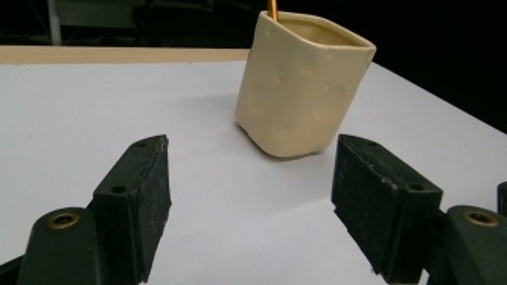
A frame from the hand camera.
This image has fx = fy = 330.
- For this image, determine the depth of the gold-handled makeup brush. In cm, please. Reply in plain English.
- In this image, the depth of the gold-handled makeup brush is roughly 28.0 centimetres.
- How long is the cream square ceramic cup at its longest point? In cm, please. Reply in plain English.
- In real life, the cream square ceramic cup is about 13.7 centimetres long.
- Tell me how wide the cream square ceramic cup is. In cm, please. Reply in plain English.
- A gripper closing on the cream square ceramic cup needs an opening of about 9.7 centimetres.
